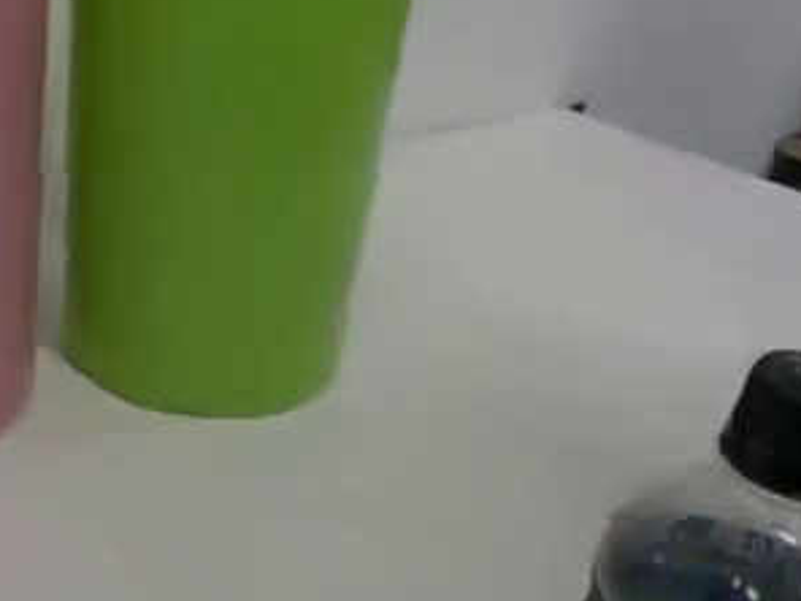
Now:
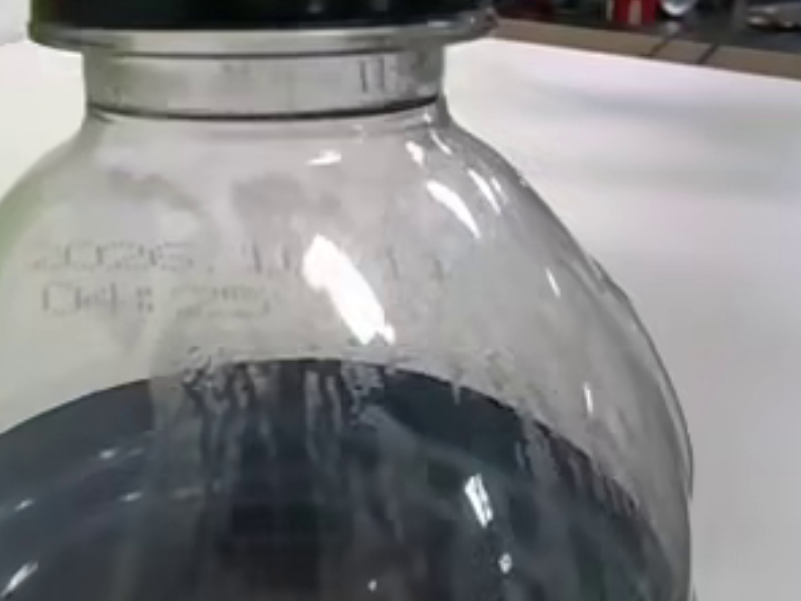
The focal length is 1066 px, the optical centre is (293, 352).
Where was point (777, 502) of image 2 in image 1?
out of view
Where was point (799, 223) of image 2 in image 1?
out of view
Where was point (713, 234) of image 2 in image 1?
out of view
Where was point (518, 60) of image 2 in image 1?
out of view
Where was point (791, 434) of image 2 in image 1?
out of view
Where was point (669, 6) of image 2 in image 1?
out of view
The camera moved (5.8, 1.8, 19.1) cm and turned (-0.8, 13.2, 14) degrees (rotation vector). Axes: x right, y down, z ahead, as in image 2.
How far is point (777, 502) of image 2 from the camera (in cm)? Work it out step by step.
Same point in image 1: out of view, so can't triangulate
Depth ≈ 30.1 cm
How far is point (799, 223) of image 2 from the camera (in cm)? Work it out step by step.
Same point in image 1: out of view, so can't triangulate
Depth ≈ 49.8 cm
